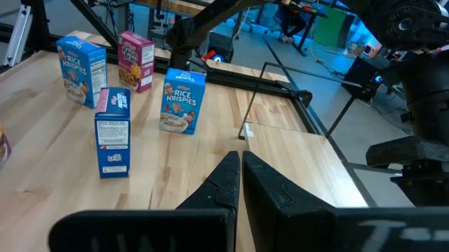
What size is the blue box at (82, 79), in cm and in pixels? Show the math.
True span: about 12.6 cm
Edges: (80, 39), (84, 104)
Apparent span = sqrt((84 - 80)^2 + (104 - 39)^2) = 65 px
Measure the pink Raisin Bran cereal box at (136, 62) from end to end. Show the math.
True span: about 12.9 cm
Edges: (136, 34), (136, 91)
Apparent span = 91 - 34 = 57 px
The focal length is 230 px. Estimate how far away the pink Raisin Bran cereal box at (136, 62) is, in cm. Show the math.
Distance = focal length * true span / apparent span = 230 * 12.9 / 57 = 52.1 cm
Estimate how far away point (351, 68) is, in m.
3.358
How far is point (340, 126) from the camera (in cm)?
253.7
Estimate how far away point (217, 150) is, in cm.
46.2
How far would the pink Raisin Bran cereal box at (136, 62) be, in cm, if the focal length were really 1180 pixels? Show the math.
Distance = focal length * true span / apparent span = 1180 * 12.9 / 57 = 267.1 cm
